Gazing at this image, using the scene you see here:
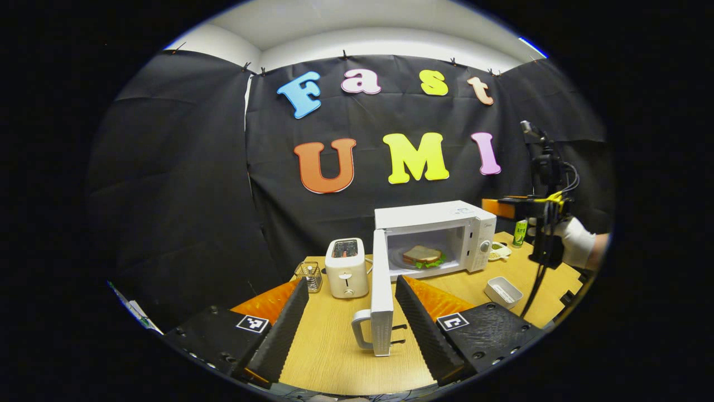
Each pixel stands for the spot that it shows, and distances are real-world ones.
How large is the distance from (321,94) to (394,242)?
0.935 metres

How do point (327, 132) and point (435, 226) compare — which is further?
point (327, 132)

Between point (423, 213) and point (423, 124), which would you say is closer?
point (423, 213)

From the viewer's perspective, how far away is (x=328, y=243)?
2.870ft

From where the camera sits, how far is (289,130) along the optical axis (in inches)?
31.84

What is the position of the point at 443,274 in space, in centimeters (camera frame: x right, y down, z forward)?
(32.2, 29.4, 54.9)

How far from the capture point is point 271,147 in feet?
2.637

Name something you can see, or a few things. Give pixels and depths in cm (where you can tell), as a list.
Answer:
- sandwich [424,256]: 56.4 cm
- toaster [346,268]: 46.6 cm
- open microwave door [381,291]

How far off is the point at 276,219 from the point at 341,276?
55.2cm

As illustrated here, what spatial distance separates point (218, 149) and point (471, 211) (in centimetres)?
109.6

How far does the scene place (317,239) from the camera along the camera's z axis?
0.876m

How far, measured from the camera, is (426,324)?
71mm

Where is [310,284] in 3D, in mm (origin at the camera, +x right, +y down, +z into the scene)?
(-148, 305, 526)

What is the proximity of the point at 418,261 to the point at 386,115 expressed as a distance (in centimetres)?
80.6

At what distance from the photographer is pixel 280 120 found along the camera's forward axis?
0.796m

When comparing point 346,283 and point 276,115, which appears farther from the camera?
point 276,115

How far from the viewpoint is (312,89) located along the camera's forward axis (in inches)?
30.67

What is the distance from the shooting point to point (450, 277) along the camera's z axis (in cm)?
52.2
